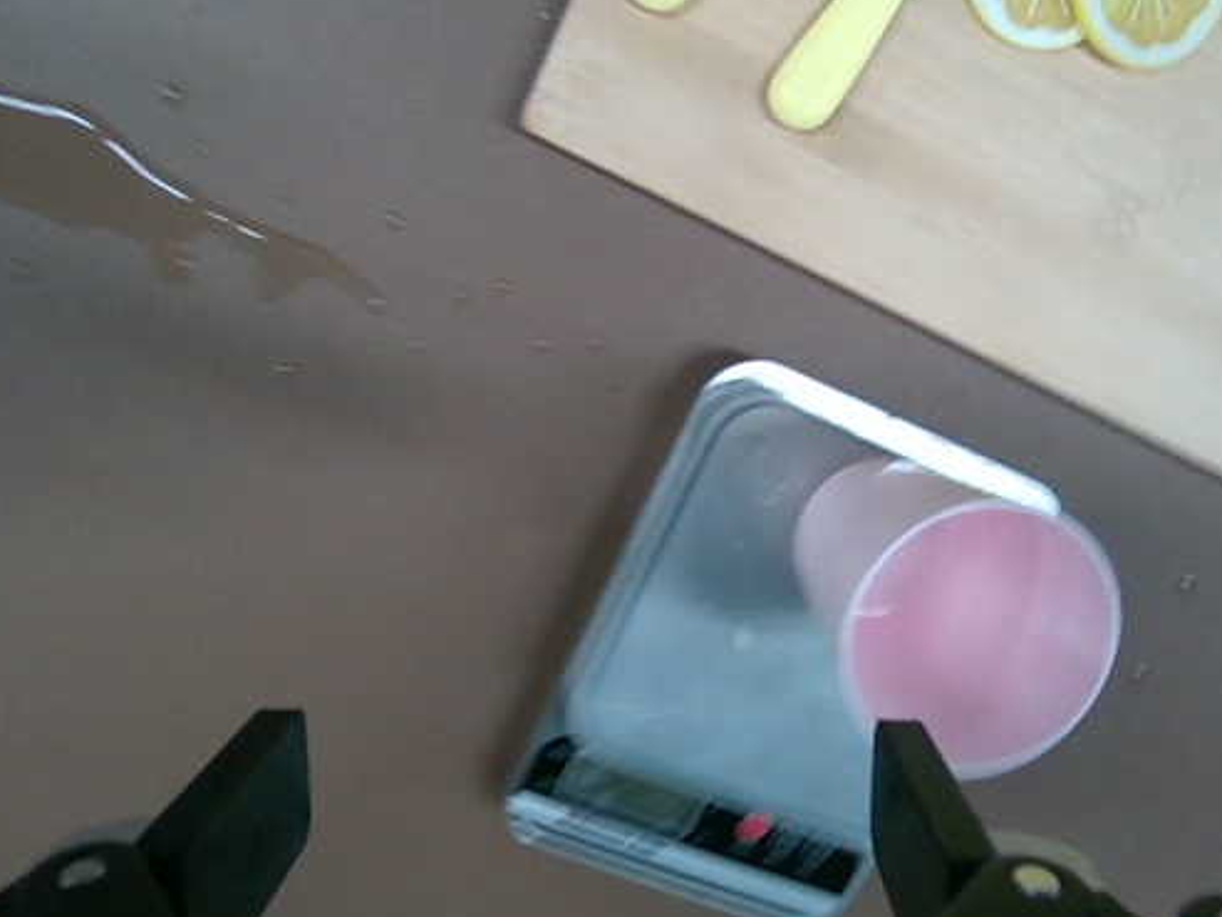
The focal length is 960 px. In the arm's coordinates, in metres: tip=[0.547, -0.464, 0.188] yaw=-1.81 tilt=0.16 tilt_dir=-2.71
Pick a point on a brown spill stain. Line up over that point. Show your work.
Brown spill stain: at (3, 125)
Where the gripper would land: (570, 465)
Gap right in the image ≈ -0.179 m
Gap up in the image ≈ 0.123 m
Image right, in the arm's axes = (cos(yaw), sin(yaw)) = (cos(-1.81), sin(-1.81)) = (-0.237, -0.972)
Image up, in the arm's axes = (-sin(yaw), cos(yaw)) = (0.972, -0.237)
Move = gap right × image right + gap up × image up = -0.179 × (-0.237, -0.972) + 0.123 × (0.972, -0.237) = (0.162, 0.145) m
Goal = tip + move = (0.547, -0.464) + (0.162, 0.145) = (0.709, -0.319) m
Length of the move = √(0.162² + 0.145²) = 0.217 m
Already lined up (within 0.02 m)? 0.217 ≥ 0.02, so no
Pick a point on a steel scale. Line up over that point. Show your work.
Steel scale: at (697, 645)
Where the gripper would land: (570, 465)
Gap right in the image ≈ 0.041 m
Gap up in the image ≈ -0.056 m
Image right, in the arm's axes = (cos(yaw), sin(yaw)) = (cos(-1.81), sin(-1.81)) = (-0.237, -0.972)
Image up, in the arm's axes = (-sin(yaw), cos(yaw)) = (0.972, -0.237)
Move = gap right × image right + gap up × image up = 0.041 × (-0.237, -0.972) + (-0.056) × (0.972, -0.237) = (-0.064, -0.027) m
Goal = tip + move = (0.547, -0.464) + (-0.064, -0.027) = (0.483, -0.491) m
Length of the move = √((-0.064)² + (-0.027)²) = 0.069 m
Already lined up (within 0.02 m)? 0.069 ≥ 0.02, so no
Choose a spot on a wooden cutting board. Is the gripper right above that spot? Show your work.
Wooden cutting board: at (1141, 276)
Where the gripper would land: (570, 465)
Gap right in the image ≈ 0.205 m
Gap up in the image ≈ 0.066 m
Image right, in the arm's axes = (cos(yaw), sin(yaw)) = (cos(-1.81), sin(-1.81)) = (-0.237, -0.972)
Image up, in the arm's axes = (-sin(yaw), cos(yaw)) = (0.972, -0.237)
Move = gap right × image right + gap up × image up = 0.205 × (-0.237, -0.972) + 0.066 × (0.972, -0.237) = (0.016, -0.215) m
Goal = tip + move = (0.547, -0.464) + (0.016, -0.215) = (0.563, -0.679) m
Length of the move = √(0.016² + (-0.215)²) = 0.216 m
Lined up (within 0.02 m)? 0.216 ≥ 0.02, so no
